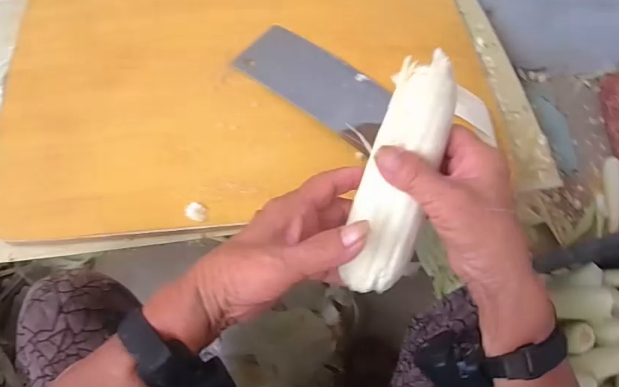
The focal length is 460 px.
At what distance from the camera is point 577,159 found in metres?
0.90

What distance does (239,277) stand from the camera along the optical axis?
26.5 centimetres

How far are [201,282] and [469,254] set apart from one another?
0.535 ft

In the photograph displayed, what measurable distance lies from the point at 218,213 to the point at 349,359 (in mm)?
387

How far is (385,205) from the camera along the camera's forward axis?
0.29 meters

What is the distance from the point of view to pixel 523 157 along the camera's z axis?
0.53 metres

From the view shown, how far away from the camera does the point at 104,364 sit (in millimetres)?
251

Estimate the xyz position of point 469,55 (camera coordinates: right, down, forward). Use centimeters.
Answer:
(21.4, -18.6, 57.2)

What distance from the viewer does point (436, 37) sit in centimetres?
56.8

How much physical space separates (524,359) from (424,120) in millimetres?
174

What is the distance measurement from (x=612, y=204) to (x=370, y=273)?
31.69 inches

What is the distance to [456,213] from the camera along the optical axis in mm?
262

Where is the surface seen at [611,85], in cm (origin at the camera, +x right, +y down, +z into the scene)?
(70.3, -24.9, 88.0)

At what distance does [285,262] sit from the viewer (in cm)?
25.9

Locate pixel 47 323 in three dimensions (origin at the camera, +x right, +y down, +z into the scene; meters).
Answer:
(-0.188, 0.094, 0.281)

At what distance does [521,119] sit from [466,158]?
0.33 meters

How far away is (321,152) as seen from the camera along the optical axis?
0.47 metres

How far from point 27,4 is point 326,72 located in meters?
0.41
